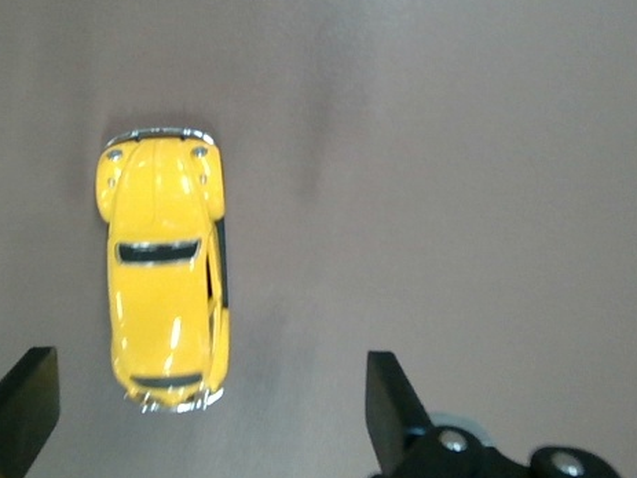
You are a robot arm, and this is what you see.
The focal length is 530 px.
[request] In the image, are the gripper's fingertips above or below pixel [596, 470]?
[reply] In the image, the gripper's fingertips are above pixel [596, 470].
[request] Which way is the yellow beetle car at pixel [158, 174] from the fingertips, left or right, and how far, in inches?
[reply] That's 0.8in to the left.
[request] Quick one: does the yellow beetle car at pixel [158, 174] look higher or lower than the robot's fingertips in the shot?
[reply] In the shot, the yellow beetle car at pixel [158, 174] appears higher than the robot's fingertips.
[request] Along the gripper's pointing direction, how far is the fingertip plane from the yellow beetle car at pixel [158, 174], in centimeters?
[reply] Approximately 2.8cm.
